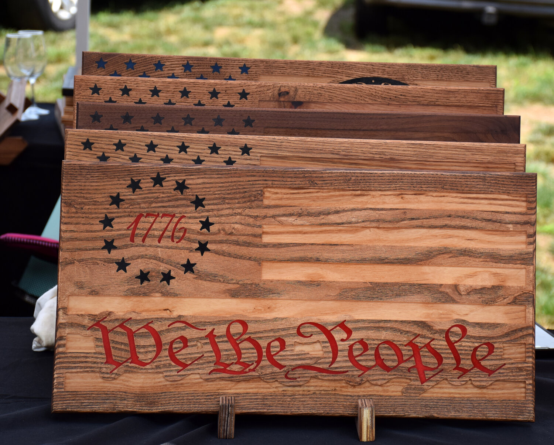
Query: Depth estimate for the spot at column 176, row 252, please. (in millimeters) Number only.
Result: 1088
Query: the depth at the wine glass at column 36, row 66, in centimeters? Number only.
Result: 181.3
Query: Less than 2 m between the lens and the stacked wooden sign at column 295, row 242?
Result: Yes
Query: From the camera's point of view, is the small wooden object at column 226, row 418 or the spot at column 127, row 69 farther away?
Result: spot at column 127, row 69
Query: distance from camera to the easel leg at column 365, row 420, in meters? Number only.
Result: 1.064
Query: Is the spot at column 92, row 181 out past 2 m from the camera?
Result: No
